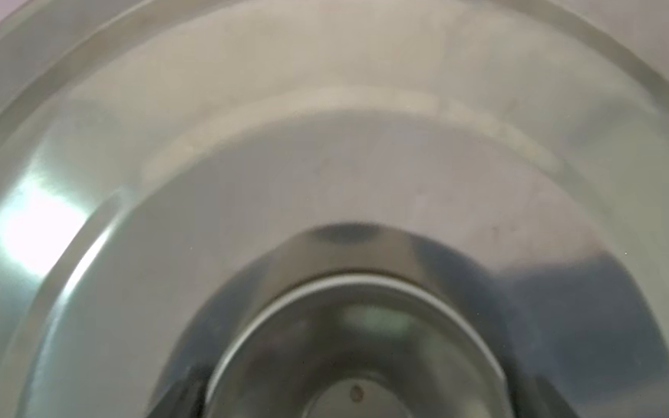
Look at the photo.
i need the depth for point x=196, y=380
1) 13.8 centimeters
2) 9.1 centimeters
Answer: 2) 9.1 centimeters
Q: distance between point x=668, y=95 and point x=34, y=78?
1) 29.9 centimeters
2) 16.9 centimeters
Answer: 2) 16.9 centimeters
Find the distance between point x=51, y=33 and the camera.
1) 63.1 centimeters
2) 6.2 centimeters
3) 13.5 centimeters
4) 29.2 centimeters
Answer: 3) 13.5 centimeters
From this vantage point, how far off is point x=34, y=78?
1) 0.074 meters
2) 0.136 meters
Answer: 2) 0.136 meters
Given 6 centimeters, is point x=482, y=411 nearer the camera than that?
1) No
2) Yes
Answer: 1) No
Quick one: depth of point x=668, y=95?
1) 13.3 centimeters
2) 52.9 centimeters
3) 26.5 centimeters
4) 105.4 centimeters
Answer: 1) 13.3 centimeters
